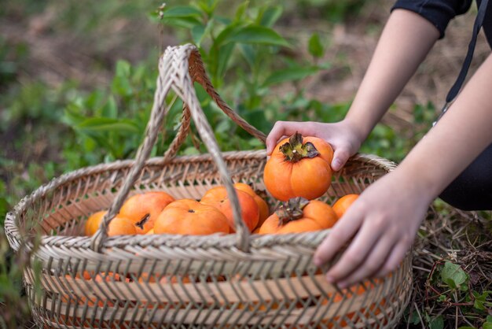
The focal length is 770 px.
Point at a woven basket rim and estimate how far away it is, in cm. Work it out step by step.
Position in the image: (165, 238)
Edge pixels: (8, 216), (394, 165)
Span in the image = √((394 − 8)² + (216 − 165)²) = 389 px
Real span ≈ 46.5 cm
Distance from the camera = focal length × real span / span in the image = 770 × 46.5 / 389 = 92.0 cm
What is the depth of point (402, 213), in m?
0.823
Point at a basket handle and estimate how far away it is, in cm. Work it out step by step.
Position in the image: (181, 83)
Edge pixels: (100, 250), (196, 47)
Span in the image = √((196 − 100)² + (250 − 47)²) = 225 px
Real span ≈ 26.3 cm
Distance from the camera = focal length × real span / span in the image = 770 × 26.3 / 225 = 90.0 cm
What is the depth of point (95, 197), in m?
1.215
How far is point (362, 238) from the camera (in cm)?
81.1
